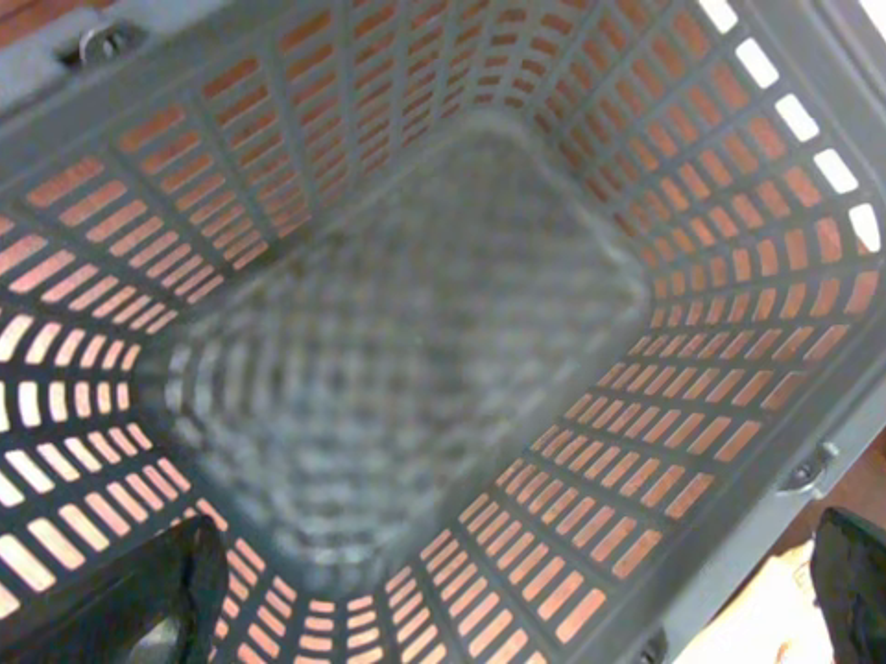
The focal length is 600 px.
- Along the approach axis, how far is the grey basket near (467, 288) ahead of the jaws?
a: 36.6 cm
b: 77.0 cm
c: 17.4 cm
- a
- How far sideways must you move the gripper to be aligned with the grey basket?
a: right by 4.4 cm
b: left by 4.4 cm
- b
